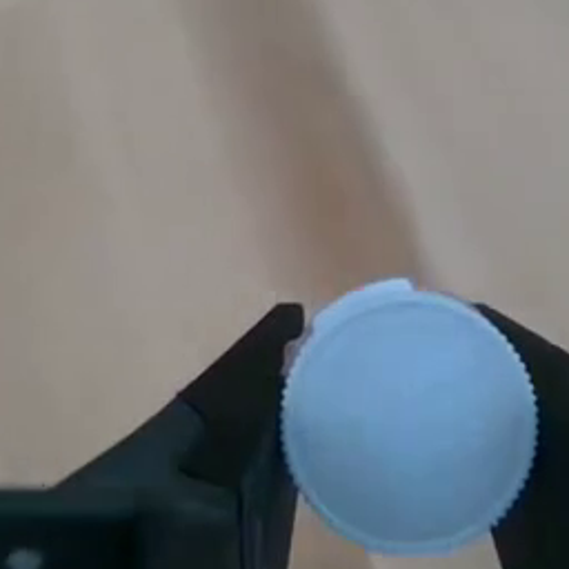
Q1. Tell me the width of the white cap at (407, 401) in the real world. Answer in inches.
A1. My estimate is 1.1 inches.

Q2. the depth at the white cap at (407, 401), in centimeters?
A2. I'd estimate 7.6 centimeters.

